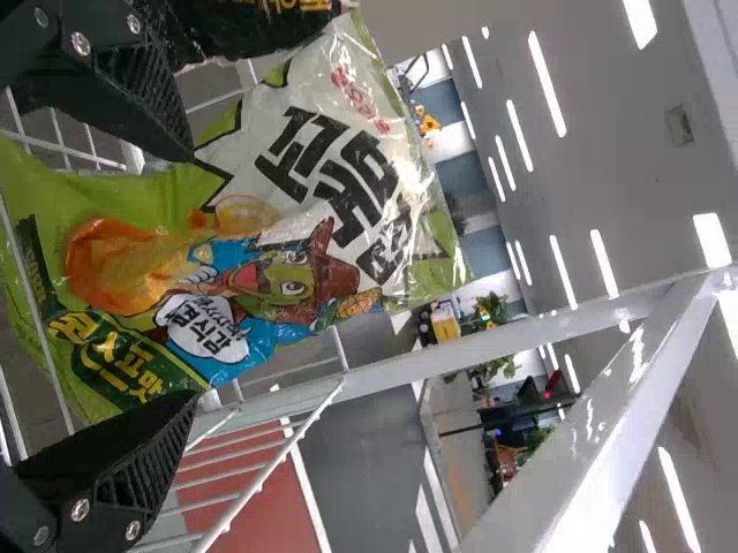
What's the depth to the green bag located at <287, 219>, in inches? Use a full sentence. In camera coordinates, the green bag located at <287, 219> has a depth of 8.3 in.
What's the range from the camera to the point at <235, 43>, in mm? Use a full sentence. The camera is separated from the point at <235, 43> by 256 mm.
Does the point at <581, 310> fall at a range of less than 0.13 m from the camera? no
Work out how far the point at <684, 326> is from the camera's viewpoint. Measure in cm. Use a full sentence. From the lens, the point at <684, 326> is about 17.6 cm away.
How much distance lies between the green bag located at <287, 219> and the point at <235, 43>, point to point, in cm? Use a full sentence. The green bag located at <287, 219> and the point at <235, 43> are 12.1 cm apart.
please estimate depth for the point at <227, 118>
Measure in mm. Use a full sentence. The estimated depth of the point at <227, 118> from the camera is 239 mm.
